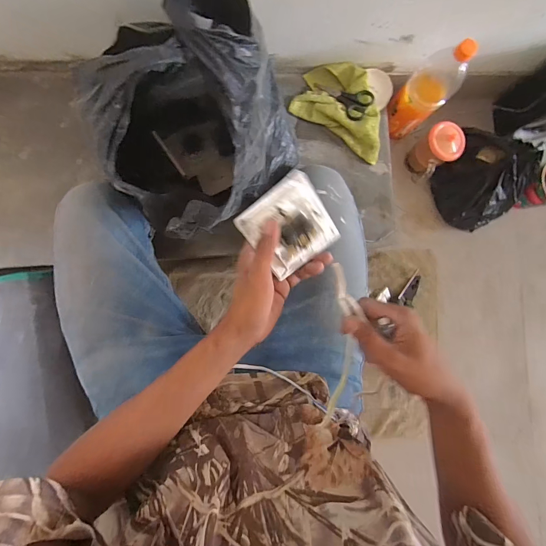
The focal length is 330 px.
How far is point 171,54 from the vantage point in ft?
0.997

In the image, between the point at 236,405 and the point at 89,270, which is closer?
the point at 236,405

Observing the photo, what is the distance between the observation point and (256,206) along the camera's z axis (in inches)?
13.14

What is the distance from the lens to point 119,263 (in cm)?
47.3

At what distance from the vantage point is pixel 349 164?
0.674 meters

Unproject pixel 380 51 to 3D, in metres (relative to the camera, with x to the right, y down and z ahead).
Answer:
(0.214, -0.442, 0.651)

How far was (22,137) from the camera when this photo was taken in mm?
619

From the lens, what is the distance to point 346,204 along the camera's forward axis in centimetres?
53.3

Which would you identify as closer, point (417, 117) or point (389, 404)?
point (417, 117)

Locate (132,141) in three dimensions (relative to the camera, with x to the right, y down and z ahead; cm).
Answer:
(-23.8, -22.3, 55.7)

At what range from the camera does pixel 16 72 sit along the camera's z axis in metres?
0.597

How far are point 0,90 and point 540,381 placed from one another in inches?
57.57

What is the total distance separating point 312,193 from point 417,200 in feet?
1.896

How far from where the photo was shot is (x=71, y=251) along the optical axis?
1.527 ft

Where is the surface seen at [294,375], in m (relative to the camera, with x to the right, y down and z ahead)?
(0.029, 0.138, 0.440)

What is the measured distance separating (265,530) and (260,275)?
0.229 metres

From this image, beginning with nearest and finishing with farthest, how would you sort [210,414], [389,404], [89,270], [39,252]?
[210,414]
[89,270]
[39,252]
[389,404]

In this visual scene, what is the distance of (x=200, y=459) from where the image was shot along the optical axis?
0.358 meters

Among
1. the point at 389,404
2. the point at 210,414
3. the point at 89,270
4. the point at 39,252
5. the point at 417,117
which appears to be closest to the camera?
the point at 210,414

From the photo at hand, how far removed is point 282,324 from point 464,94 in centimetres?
75.4

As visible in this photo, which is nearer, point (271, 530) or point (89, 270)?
point (271, 530)

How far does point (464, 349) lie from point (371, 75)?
694 millimetres

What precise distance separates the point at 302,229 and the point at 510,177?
2.027 ft
